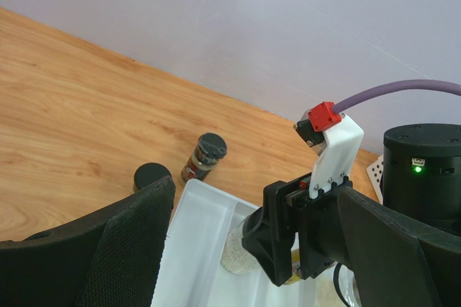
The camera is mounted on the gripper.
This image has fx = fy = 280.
### What's the approach distance from the fingertips to the black-lidded jar at 210,149?
Options: 29.8 centimetres | 15.6 centimetres | 8.2 centimetres
15.6 centimetres

### Relative to my gripper, is the black-lidded jar at 210,149 on the left or the right?
Options: right | left
left

